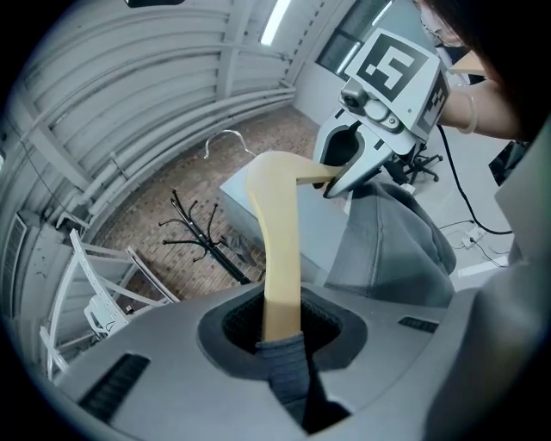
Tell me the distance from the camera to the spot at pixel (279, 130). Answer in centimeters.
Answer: About 203.8 cm.
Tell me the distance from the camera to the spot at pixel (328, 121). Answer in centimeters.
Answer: About 14.3 cm.
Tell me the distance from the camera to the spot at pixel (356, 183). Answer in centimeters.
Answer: About 13.5 cm.
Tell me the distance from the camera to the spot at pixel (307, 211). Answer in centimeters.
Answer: About 82.6 cm.
